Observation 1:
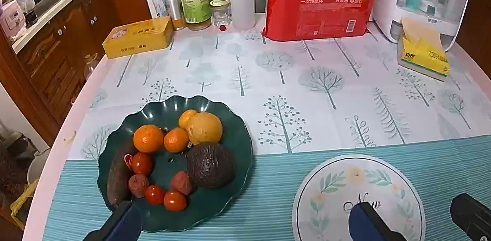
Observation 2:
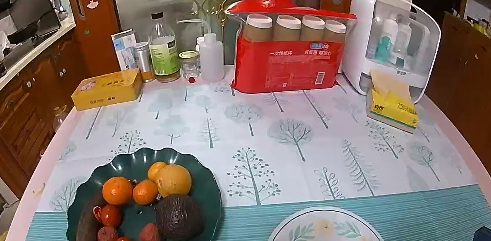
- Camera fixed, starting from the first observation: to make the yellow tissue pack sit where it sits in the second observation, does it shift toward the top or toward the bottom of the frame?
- Toward the bottom
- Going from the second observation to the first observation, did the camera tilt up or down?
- Down
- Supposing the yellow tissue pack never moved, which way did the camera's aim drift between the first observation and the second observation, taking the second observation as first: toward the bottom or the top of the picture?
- The bottom
